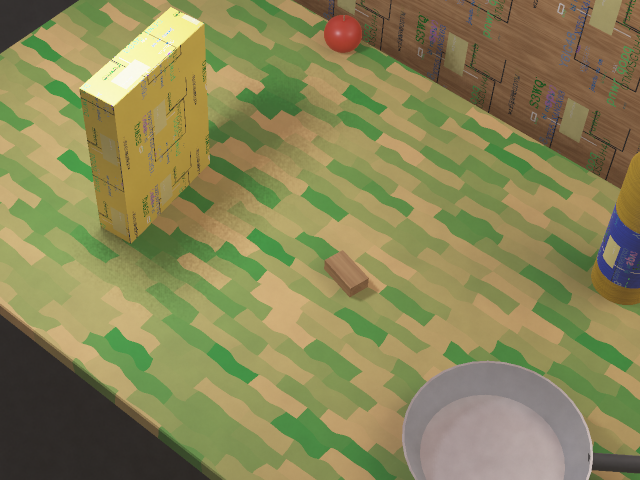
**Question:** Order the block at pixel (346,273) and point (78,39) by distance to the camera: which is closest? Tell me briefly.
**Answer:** The block at pixel (346,273), by the look of it.

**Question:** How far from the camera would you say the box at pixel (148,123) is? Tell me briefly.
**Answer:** I'd say 1.65 meters.

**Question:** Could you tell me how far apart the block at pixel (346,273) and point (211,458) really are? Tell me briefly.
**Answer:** Roughly 0.33 meters in a straight line.

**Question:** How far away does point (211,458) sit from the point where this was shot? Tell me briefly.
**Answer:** I'd say 1.56 meters.

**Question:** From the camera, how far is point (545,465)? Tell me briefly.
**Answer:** 1.57 meters from the camera.

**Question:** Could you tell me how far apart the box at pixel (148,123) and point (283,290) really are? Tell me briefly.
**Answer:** About 0.30 meters, straight-line.

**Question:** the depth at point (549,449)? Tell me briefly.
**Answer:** 1.59 meters, roughly.

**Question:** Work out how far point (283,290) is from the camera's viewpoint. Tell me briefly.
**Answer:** About 1.73 meters from the camera.

